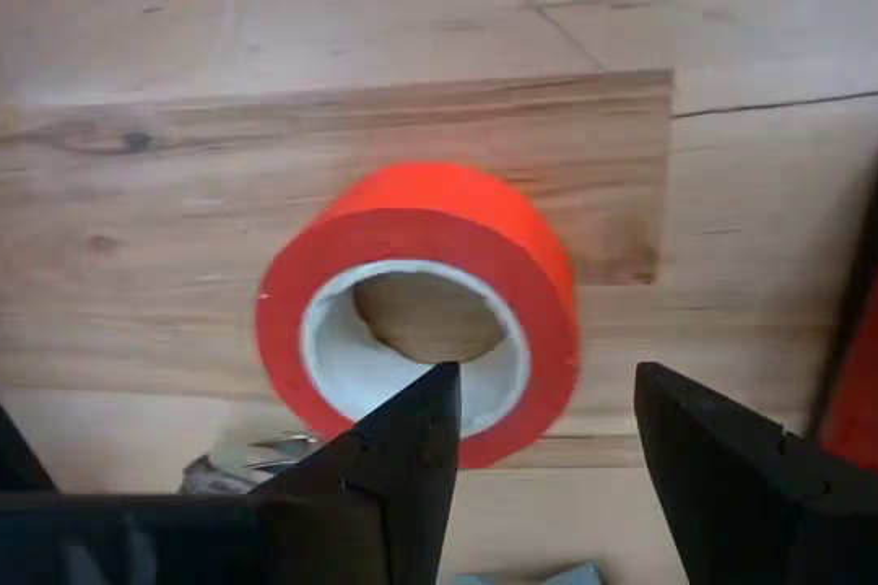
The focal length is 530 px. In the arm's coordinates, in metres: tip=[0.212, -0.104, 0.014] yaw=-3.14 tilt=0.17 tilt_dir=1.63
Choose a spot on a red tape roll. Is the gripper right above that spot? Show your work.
Red tape roll: at (431, 218)
Where the gripper would land: (547, 388)
Offset right in the picture ≈ -0.020 m
Offset up in the picture ≈ 0.040 m
Picture right, in the arm's axes = (cos(yaw), sin(yaw)) = (cos(-3.14), sin(-3.14)) = (-1.000, -0.002)
Picture up, in the arm's axes = (-sin(yaw), cos(yaw)) = (0.002, -1.000)
Move = offset right × picture right + offset up × picture up = -0.020 × (-1.000, -0.002) + 0.040 × (0.002, -1.000) = (0.020, -0.040) m
New position = tip + move = (0.212, -0.104) + (0.020, -0.040) = (0.232, -0.144) m
Distance to move = √(0.020² + (-0.040)²) = 0.045 m
Lined up (within 0.02 m)? 0.045 ≥ 0.02, so no
